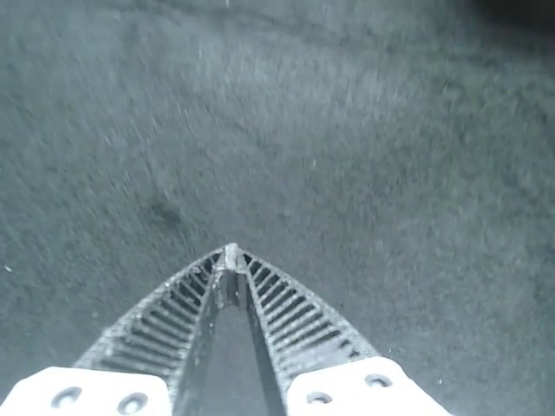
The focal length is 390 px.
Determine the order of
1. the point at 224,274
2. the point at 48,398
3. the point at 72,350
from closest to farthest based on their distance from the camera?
the point at 48,398 < the point at 224,274 < the point at 72,350

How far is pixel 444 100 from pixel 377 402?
0.16m

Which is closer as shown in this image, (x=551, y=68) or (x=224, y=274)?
(x=224, y=274)

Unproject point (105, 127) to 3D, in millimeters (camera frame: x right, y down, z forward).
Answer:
(-88, -39, 200)

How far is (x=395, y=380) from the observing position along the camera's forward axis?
79 mm

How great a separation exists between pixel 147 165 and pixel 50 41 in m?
0.10

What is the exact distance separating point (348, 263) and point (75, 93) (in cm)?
16.5

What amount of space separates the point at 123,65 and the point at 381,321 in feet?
0.60

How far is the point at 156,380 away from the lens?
79 mm

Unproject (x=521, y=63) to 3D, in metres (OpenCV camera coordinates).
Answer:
(0.125, -0.073, 0.201)

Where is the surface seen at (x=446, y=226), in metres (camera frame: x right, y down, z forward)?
(0.075, 0.010, 0.175)

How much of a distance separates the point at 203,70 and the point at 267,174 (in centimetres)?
6.9

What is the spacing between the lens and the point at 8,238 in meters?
0.18

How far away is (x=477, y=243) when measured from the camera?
172 mm

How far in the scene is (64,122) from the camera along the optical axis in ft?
0.66

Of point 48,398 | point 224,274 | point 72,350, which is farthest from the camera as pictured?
point 72,350

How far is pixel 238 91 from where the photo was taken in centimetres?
20.1

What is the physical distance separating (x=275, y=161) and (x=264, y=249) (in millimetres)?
44

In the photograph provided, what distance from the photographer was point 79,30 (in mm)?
219

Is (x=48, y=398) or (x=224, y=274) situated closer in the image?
(x=48, y=398)

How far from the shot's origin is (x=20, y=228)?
182 millimetres

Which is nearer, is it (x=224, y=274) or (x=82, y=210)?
(x=224, y=274)

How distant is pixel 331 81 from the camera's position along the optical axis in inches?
7.98
